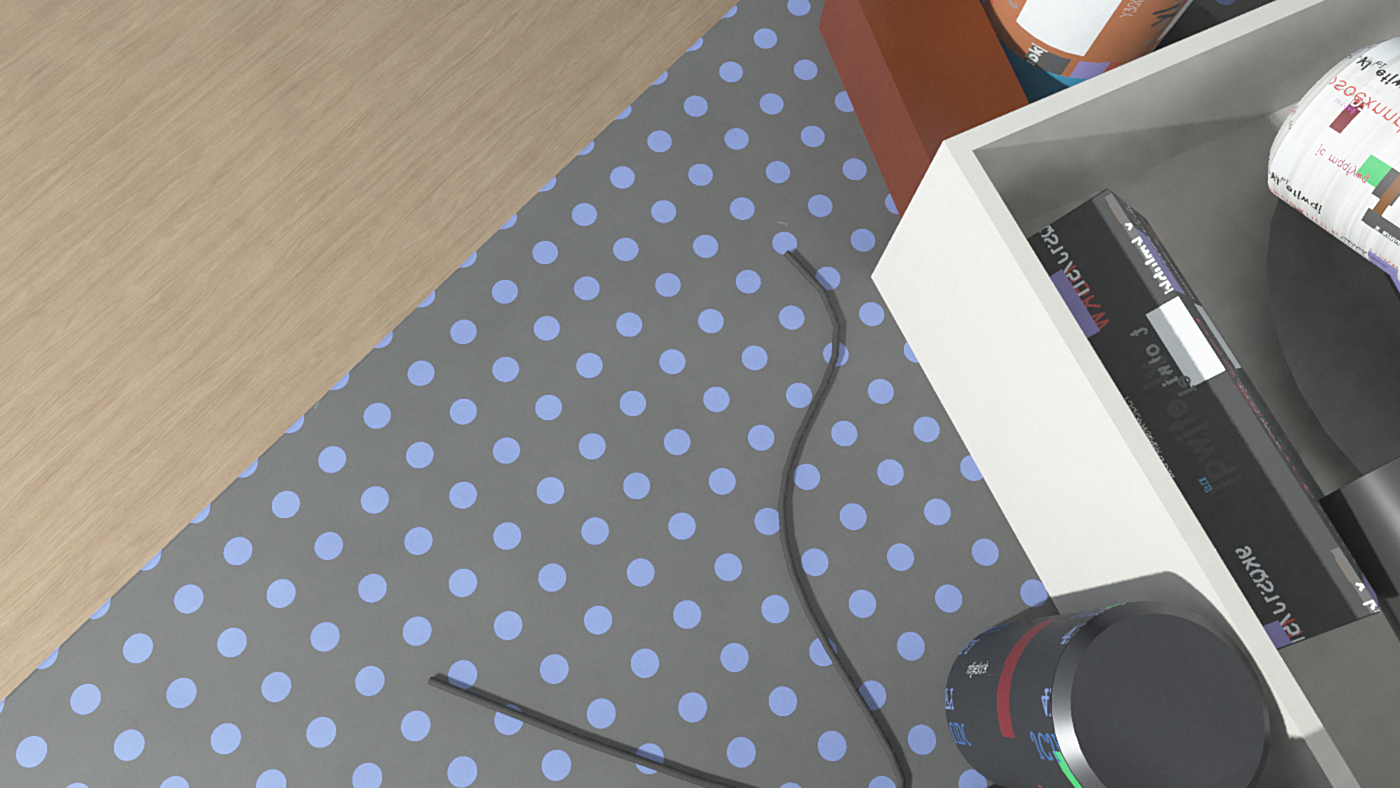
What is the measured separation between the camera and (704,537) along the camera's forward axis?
0.425 metres

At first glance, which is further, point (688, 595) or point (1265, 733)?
point (688, 595)

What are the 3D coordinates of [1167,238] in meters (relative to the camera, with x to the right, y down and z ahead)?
(0.220, -0.073, 0.472)

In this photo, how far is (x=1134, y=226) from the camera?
1.212ft

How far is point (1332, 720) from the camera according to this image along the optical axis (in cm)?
41.3

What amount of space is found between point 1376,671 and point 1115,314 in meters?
0.202

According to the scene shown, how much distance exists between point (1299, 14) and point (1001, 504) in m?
0.219

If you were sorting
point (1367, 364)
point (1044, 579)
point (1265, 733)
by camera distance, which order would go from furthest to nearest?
1. point (1367, 364)
2. point (1044, 579)
3. point (1265, 733)

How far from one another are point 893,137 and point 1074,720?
0.264m

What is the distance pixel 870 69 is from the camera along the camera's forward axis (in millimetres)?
453

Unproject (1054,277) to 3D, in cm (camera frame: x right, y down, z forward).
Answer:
(13.4, -4.4, 37.9)

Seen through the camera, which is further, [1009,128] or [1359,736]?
[1359,736]

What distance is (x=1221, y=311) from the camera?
0.463m

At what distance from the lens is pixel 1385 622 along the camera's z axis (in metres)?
0.425

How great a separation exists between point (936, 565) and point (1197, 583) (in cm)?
12.5

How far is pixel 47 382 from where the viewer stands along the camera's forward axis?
4.407ft

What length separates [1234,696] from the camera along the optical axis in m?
0.297
